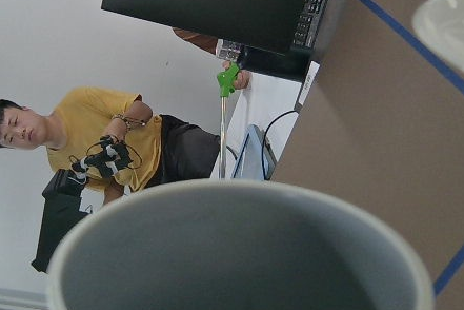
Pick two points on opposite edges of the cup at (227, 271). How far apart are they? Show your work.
True span ≈ 9.0 cm
Edges: (48, 271), (425, 271)
Span in pixels = 425 - 48 = 377 px
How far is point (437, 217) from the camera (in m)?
0.44
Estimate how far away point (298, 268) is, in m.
0.15
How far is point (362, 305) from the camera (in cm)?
13.2
